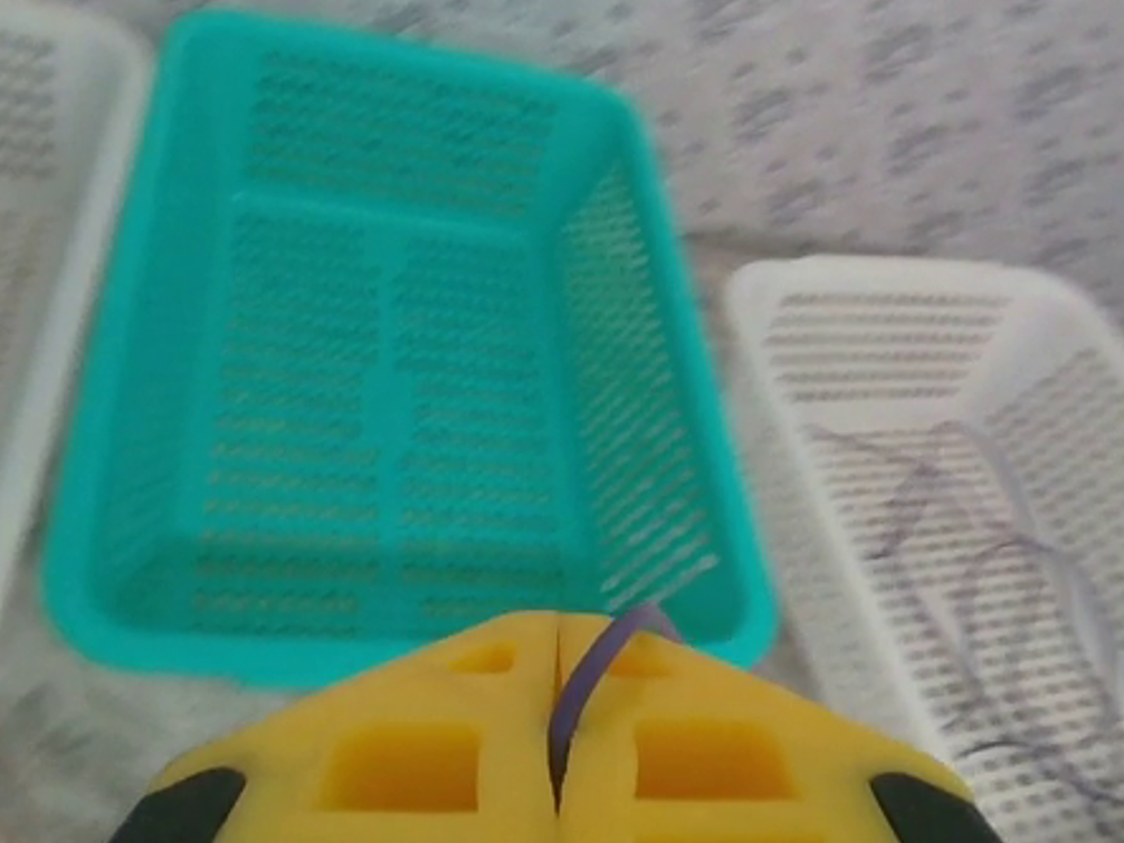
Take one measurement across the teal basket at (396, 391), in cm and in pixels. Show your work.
Physical size: about 25.8 cm
Opposite edges: (97, 329), (717, 409)
Size in the image = sqrt((717 - 97)^2 + (409 - 329)^2) = 625 px
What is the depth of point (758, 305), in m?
0.515
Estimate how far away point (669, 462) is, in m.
0.451
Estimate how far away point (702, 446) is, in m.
0.433
